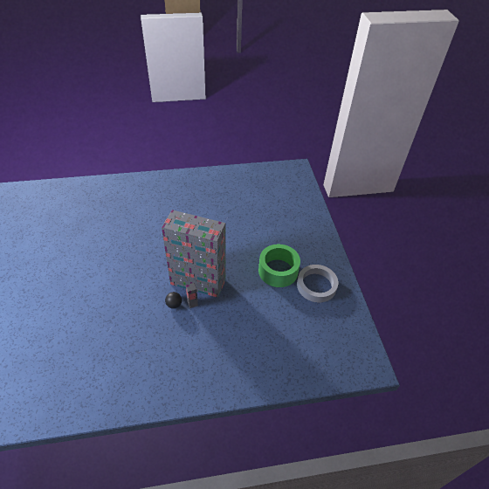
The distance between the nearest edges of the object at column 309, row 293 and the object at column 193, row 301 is 9.9 in.
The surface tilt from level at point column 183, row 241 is 90°.
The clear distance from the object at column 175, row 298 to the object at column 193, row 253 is 1.3 in.
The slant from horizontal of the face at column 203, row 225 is 0°.
